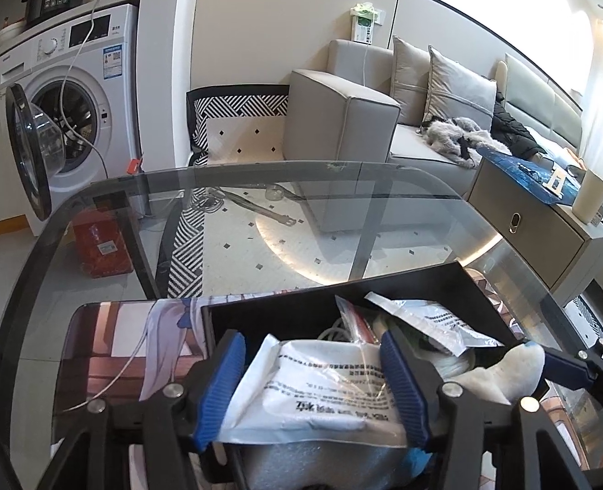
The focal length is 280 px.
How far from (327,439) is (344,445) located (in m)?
0.011

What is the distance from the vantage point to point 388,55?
1163mm

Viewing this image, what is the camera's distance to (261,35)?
1108 millimetres

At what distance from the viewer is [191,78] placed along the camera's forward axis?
3.835ft

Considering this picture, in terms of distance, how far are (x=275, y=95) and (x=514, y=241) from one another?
127.5 cm

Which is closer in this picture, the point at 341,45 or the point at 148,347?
the point at 148,347

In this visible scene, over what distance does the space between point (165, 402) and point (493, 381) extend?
140 millimetres

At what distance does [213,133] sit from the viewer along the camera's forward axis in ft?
4.519

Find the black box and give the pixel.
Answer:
(406, 296)

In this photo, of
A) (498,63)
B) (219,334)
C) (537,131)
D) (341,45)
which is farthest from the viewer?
(537,131)

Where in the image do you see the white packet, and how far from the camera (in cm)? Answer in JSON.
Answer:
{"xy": [315, 393], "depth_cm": 9.1}

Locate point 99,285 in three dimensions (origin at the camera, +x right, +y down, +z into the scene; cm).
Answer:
(-20.0, 3.6, 22.2)

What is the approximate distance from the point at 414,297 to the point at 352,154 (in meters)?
0.729

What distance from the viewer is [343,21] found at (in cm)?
111.7

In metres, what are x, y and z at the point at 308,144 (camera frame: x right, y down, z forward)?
(0.024, -0.411, 1.096)

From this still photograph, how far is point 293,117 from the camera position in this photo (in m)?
1.260

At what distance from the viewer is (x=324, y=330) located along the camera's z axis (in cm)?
16.6

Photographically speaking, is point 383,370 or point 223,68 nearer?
point 383,370

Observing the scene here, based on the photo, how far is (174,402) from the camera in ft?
0.216
